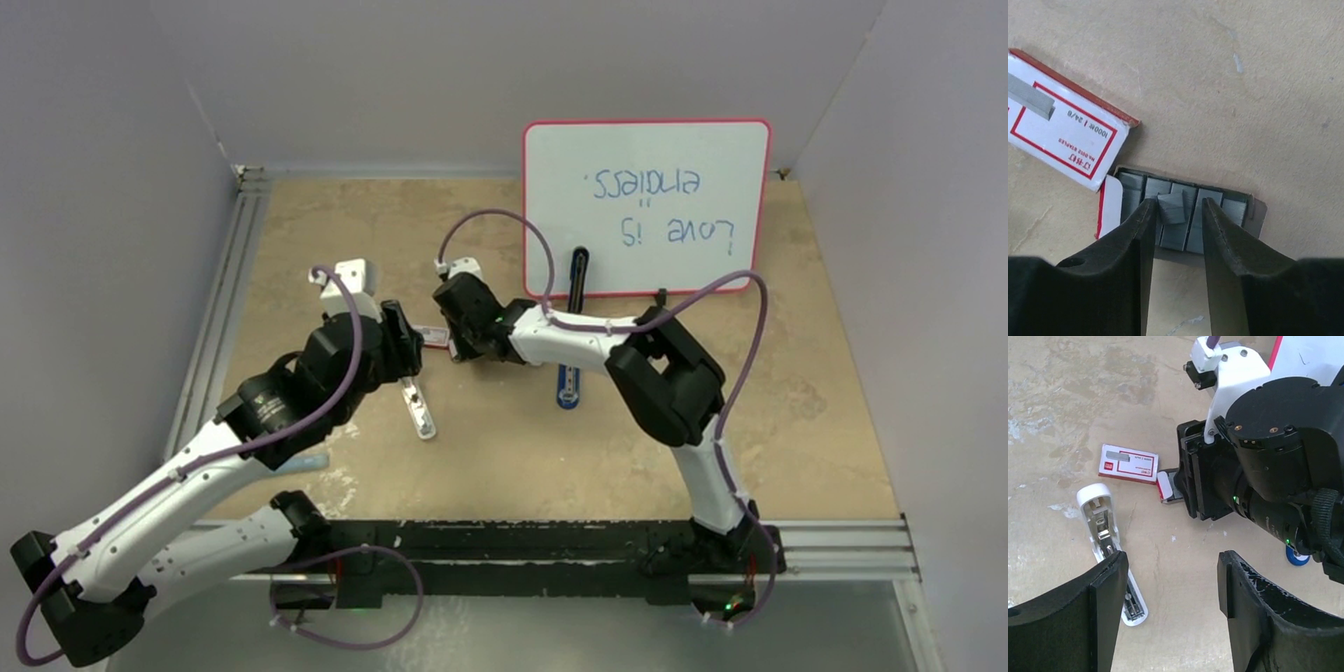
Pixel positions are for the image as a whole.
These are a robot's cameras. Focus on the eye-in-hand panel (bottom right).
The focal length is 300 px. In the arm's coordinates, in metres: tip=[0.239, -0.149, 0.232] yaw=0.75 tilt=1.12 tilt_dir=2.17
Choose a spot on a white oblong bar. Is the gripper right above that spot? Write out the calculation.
White oblong bar: at (1109, 543)
Spot straight below the gripper: (1126, 575)
Offset right in the picture ≈ -0.024 m
Offset up in the picture ≈ 0.030 m
Picture right, in the arm's axes = (cos(yaw), sin(yaw)) = (cos(0.75), sin(0.75)) = (0.732, 0.682)
Picture up, in the arm's axes = (-sin(yaw), cos(yaw)) = (-0.682, 0.732)
Move = offset right · picture right + offset up · picture up = -0.024 · (0.732, 0.682) + 0.030 · (-0.682, 0.732) = (-0.038, 0.006) m
Target = tip + move = (0.239, -0.149) + (-0.038, 0.006) = (0.201, -0.143) m
Length of the move = √((-0.038)² + 0.006²) = 0.038 m
Lined up (within 0.02 m)? 0.038 ≥ 0.02, so no
